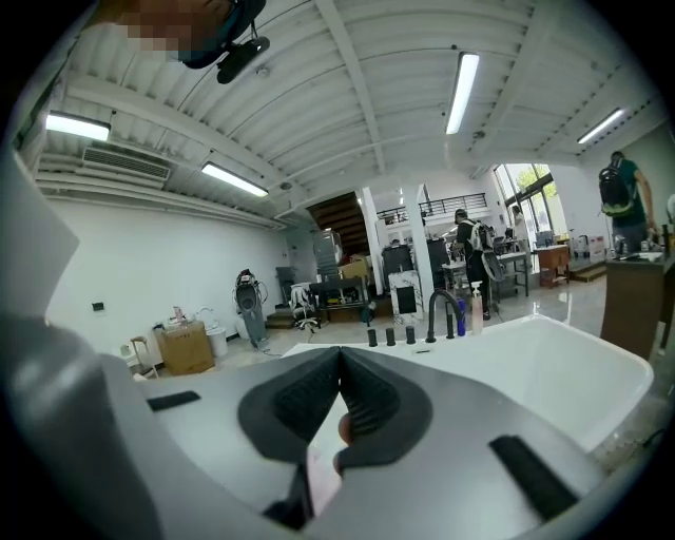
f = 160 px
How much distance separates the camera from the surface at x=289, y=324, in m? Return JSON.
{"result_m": 3.127}
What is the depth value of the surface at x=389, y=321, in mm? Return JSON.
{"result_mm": 2671}
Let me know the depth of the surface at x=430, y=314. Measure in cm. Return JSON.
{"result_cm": 68.0}
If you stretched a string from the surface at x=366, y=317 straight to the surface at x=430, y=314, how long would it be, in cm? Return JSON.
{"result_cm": 220.3}
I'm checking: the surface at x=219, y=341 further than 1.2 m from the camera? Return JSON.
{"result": true}
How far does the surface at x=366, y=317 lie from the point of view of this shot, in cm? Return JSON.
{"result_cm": 278.5}
